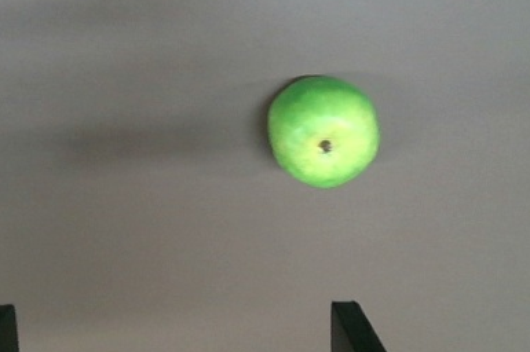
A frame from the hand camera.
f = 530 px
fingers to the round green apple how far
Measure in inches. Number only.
8.9
